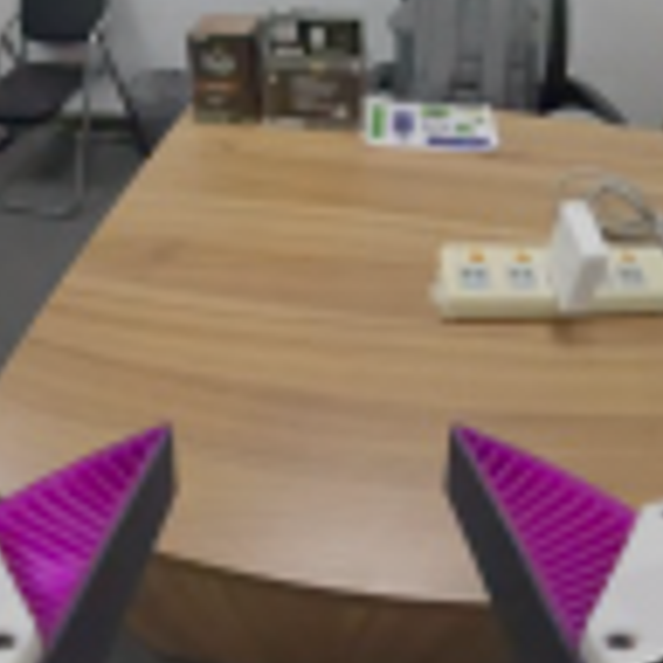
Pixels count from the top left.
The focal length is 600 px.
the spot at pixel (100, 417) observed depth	19.7 inches
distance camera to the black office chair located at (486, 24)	44.5 inches
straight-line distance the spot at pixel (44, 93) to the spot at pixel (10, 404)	61.0 inches
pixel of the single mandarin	single mandarin not found
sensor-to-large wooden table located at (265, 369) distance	21.4 inches
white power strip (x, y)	(549, 279)
